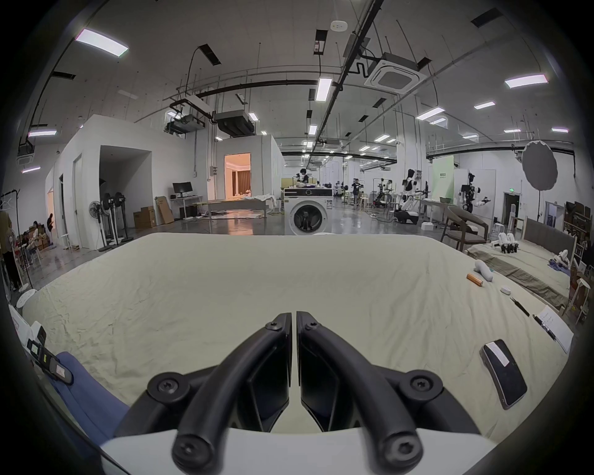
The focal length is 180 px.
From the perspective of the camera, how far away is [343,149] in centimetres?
774.9

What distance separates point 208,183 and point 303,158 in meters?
4.39

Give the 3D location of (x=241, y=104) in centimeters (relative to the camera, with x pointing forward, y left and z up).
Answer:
(658.6, 269.9, 637.7)

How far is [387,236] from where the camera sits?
996 millimetres

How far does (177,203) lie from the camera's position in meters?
5.17

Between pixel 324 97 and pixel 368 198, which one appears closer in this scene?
pixel 324 97

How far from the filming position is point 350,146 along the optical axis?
305.99 inches

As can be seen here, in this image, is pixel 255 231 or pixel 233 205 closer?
pixel 233 205

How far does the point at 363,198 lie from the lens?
7.39m

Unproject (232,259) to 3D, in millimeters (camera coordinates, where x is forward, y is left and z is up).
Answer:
(659, 254, -84)

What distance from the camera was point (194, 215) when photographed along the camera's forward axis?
551.4 cm

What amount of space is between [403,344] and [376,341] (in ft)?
0.18

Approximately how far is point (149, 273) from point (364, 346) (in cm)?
70.7

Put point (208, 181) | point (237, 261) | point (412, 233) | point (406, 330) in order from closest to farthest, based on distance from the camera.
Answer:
point (406, 330) < point (237, 261) < point (412, 233) < point (208, 181)

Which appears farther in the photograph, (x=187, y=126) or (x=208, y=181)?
(x=208, y=181)

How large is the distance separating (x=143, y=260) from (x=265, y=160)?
6777 millimetres

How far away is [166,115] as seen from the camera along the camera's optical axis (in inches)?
169.21

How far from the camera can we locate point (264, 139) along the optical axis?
20.623ft

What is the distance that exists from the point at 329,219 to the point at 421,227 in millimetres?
3465

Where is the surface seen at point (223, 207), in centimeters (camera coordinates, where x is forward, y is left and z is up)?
(200.7, 90.2, 36.5)

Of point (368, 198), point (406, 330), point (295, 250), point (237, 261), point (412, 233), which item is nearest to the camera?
point (406, 330)

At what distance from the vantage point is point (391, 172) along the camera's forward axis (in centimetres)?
730.4

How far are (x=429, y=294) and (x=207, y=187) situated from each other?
7.09 meters
